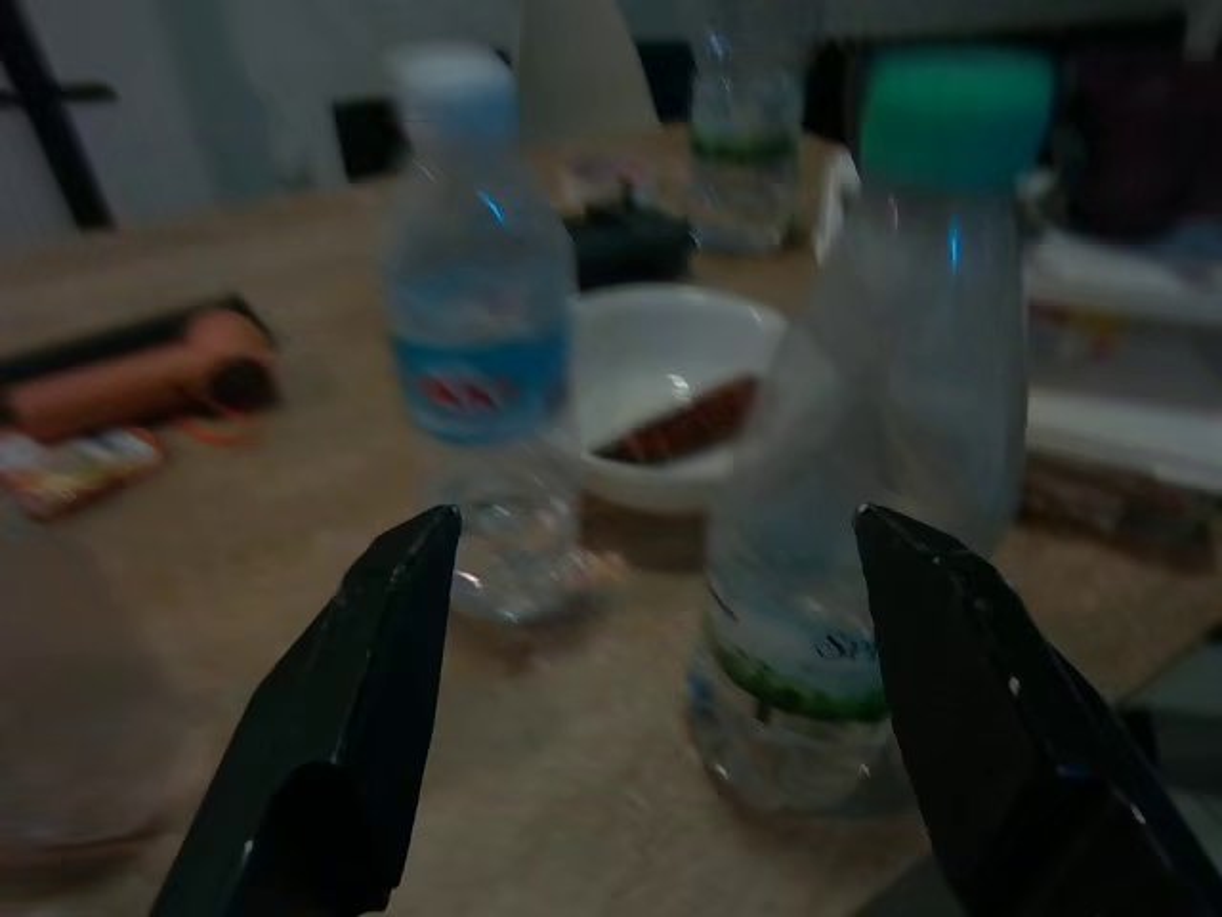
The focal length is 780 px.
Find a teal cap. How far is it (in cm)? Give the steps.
Position in the image: (957, 115)
Edges: (866, 108), (1044, 128)
Size in pixels = sqrt((1044 - 866)**2 + (128 - 108)**2) = 179 px
Actual size ~ 3.0 cm
Depth = focal length * actual size / size in pixels = 780 * 3.0 / 179 = 13.1 cm
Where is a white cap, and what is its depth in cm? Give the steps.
Position in the image: (455, 90)
Edges: (396, 92), (515, 89)
Size in pixels = sqrt((515 - 396)**2 + (92 - 89)**2) = 119 px
Actual size ~ 3.0 cm
Depth = focal length * actual size / size in pixels = 780 * 3.0 / 119 = 19.7 cm
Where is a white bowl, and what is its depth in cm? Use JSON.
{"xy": [663, 354], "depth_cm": 42.5}
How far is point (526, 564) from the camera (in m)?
0.29
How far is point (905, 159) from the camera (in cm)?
13.7
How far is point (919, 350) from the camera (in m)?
0.15
